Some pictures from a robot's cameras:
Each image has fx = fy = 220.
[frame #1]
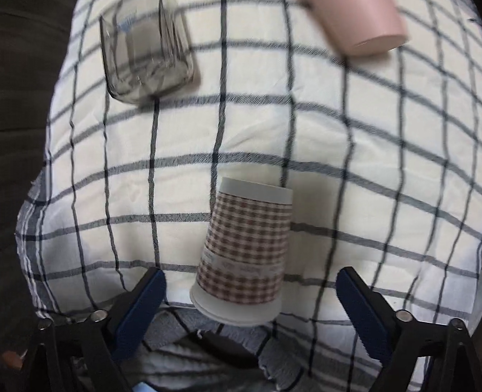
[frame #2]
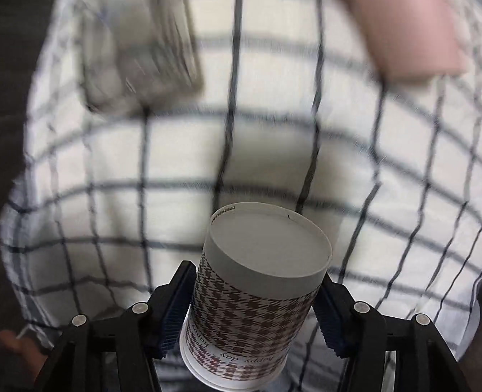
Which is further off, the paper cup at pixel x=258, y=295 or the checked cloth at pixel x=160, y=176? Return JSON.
{"value": "checked cloth"}
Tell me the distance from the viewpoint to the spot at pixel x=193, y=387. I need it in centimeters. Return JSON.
{"value_cm": 23.1}
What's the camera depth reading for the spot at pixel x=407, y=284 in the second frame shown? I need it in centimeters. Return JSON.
{"value_cm": 15.7}
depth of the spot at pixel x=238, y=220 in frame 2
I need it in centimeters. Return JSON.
{"value_cm": 9.0}
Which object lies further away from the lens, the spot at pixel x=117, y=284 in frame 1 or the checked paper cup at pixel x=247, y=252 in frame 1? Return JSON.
{"value": "spot at pixel x=117, y=284 in frame 1"}
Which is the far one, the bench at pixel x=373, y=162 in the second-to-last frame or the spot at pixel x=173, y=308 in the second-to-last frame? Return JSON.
{"value": "spot at pixel x=173, y=308 in the second-to-last frame"}
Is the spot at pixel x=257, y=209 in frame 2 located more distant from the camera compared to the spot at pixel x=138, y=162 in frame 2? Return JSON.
{"value": false}
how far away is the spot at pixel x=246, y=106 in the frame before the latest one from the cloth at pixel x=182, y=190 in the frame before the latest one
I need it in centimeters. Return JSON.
{"value_cm": 9.1}
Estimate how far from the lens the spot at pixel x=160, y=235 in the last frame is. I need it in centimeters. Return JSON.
{"value_cm": 16.9}
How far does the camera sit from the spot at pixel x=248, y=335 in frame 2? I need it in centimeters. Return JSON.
{"value_cm": 7.4}
